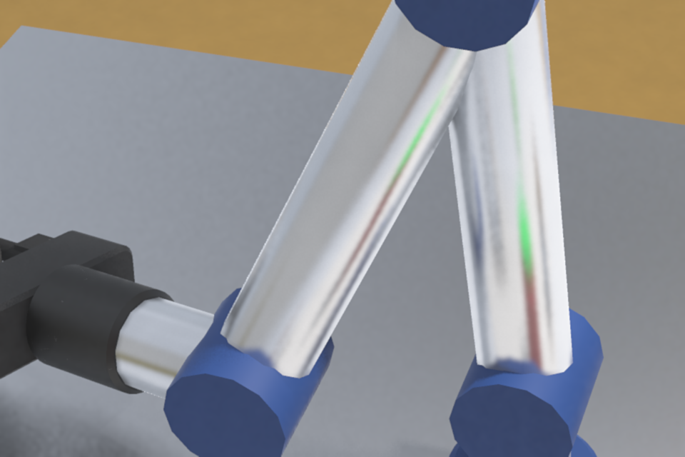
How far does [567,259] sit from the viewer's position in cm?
112.3

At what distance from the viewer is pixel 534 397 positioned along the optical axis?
84.6 cm

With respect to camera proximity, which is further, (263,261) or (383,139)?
(263,261)

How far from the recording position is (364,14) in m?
3.088

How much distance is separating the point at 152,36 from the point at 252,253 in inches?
77.48

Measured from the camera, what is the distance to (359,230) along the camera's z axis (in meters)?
0.789

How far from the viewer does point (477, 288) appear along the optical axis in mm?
835

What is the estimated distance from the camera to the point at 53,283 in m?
0.912

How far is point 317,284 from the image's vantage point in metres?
0.803

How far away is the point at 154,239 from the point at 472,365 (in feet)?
1.118

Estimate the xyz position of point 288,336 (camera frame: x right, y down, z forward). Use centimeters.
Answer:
(-2.6, 5.2, 81.8)

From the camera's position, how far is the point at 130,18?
3106mm

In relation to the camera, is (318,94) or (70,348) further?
(318,94)

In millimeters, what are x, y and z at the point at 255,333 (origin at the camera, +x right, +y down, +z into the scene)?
(-42, 50, 821)

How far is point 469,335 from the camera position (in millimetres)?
1067

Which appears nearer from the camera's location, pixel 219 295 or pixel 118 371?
pixel 118 371

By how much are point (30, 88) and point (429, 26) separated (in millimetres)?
638

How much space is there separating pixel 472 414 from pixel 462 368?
0.579 feet

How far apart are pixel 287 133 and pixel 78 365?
0.393 meters

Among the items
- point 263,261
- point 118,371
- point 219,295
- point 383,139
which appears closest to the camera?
point 383,139

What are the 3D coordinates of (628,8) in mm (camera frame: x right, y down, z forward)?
(517, -396, 3072)

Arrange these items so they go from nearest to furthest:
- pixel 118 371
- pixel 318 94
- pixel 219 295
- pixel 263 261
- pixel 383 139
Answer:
pixel 383 139, pixel 263 261, pixel 118 371, pixel 219 295, pixel 318 94

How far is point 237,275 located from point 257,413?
1.008ft
